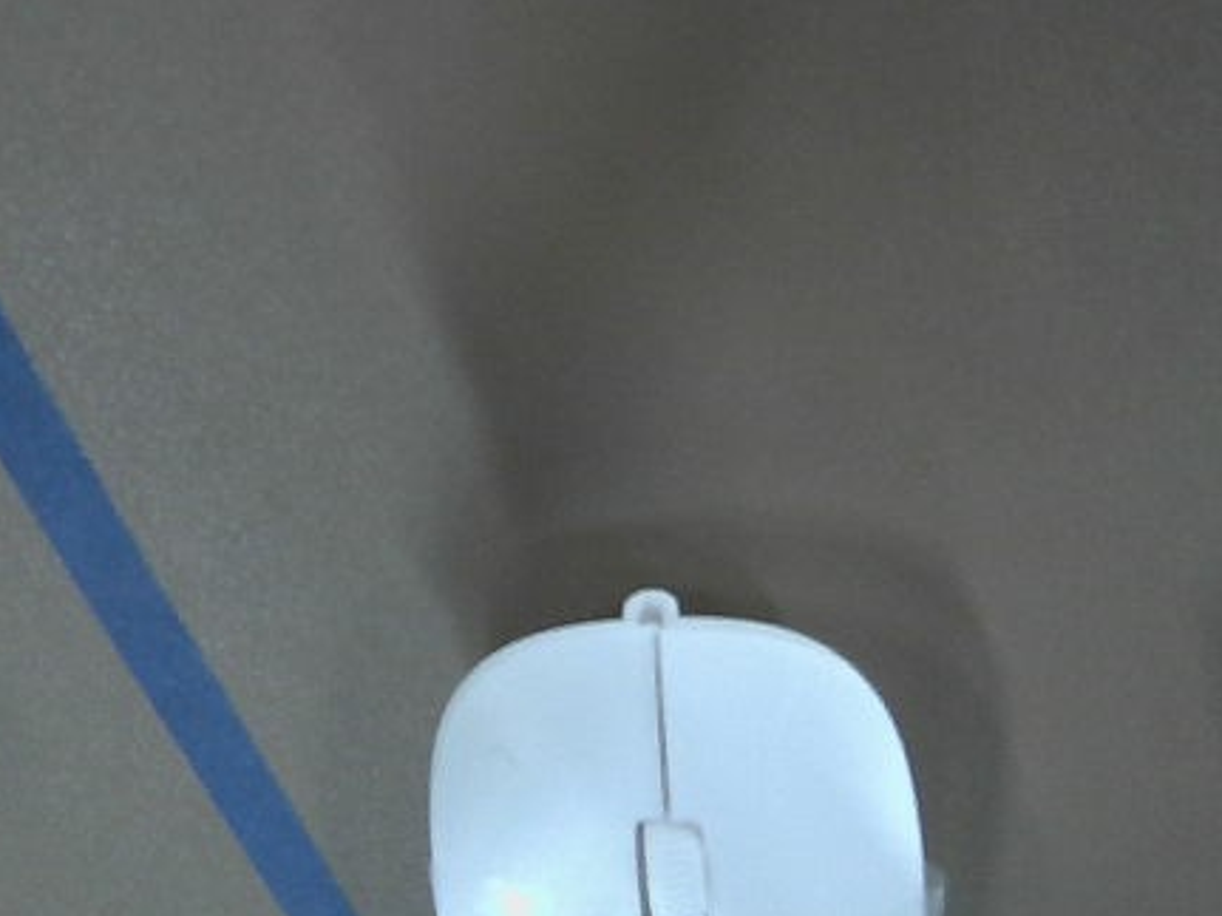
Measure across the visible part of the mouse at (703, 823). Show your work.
Real size ≈ 5.5 cm
Endpoints: (432, 823), (920, 823)
Size in the image = 920 - 432 = 488 px
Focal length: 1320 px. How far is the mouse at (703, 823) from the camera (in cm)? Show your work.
Distance = focal length * real size / size in the image = 1320 * 5.5 / 488 = 14.9 cm
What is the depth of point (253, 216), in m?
0.13
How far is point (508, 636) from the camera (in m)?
0.16
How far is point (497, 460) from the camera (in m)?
0.15
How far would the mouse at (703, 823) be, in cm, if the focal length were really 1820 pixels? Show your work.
Distance = focal length * real size / size in the image = 1820 * 5.5 / 488 = 20.5 cm
